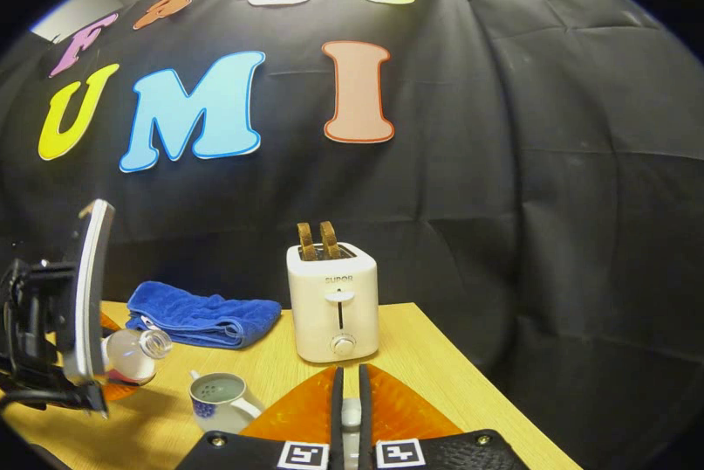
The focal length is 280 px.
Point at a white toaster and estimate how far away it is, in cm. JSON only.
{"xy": [332, 284], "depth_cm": 34.8}
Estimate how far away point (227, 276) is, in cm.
56.1
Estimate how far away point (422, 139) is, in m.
0.58
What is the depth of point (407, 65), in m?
0.54
